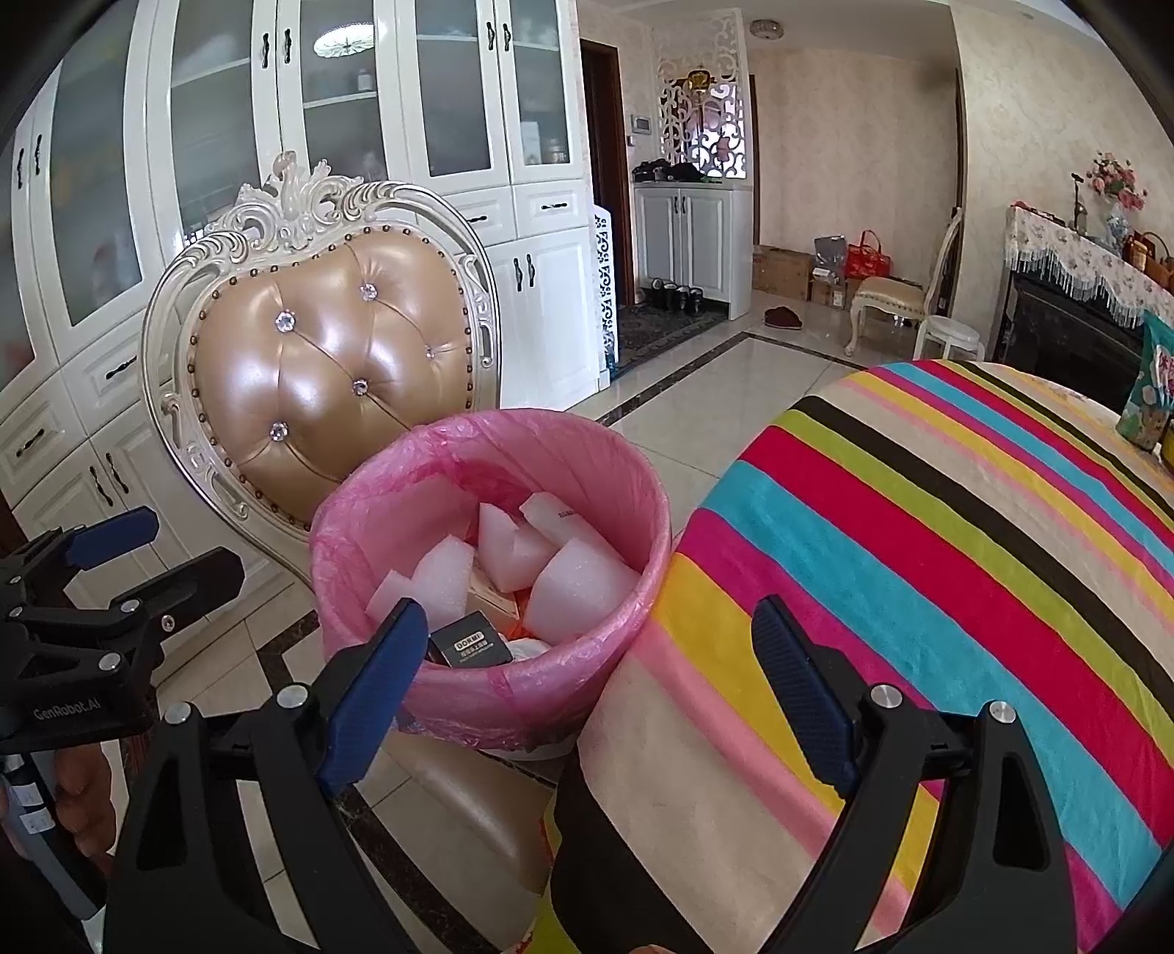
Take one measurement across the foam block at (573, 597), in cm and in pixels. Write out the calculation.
Real size ≈ 7.4 cm
Edges: (541, 639), (607, 555)
Size in pixels = √((607 − 541)² + (639 − 555)²) = 107 px
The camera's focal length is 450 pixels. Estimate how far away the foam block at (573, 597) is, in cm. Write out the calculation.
Distance = focal length × real size ÷ size in pixels = 450 × 7.4 ÷ 107 = 31.1 cm
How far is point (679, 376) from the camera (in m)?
2.256
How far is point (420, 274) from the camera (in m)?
0.560
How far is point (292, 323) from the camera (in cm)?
43.5
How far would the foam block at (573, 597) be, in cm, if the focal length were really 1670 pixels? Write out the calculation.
Distance = focal length × real size ÷ size in pixels = 1670 × 7.4 ÷ 107 = 115.5 cm
